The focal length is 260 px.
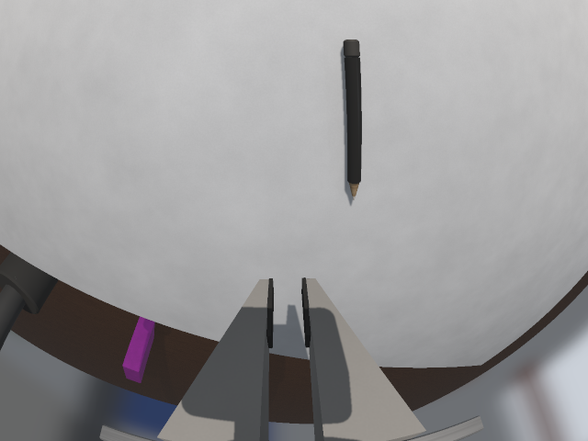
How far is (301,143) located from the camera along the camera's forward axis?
0.143 meters

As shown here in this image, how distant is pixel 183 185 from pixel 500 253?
11.24 inches

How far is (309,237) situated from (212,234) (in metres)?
0.068

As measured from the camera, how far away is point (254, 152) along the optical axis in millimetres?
145

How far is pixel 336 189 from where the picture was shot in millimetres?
161

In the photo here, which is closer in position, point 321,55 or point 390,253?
point 321,55

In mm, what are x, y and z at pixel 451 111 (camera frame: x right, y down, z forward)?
(96, -66, 130)

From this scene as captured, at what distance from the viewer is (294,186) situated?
159mm

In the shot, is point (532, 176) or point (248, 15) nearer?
point (248, 15)

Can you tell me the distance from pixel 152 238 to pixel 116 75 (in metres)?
0.119

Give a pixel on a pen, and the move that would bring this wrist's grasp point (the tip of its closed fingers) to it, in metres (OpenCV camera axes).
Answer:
[353,112], offset (0.034, -0.086, 0.005)

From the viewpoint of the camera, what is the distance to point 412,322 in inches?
10.30

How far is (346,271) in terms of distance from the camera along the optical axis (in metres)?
0.204

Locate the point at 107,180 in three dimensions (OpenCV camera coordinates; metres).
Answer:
(-0.129, -0.028, 0.149)

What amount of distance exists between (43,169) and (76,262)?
3.97 inches

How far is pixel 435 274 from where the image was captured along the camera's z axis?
21.4cm

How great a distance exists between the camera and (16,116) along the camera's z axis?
108 millimetres

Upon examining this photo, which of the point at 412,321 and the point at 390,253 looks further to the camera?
the point at 412,321
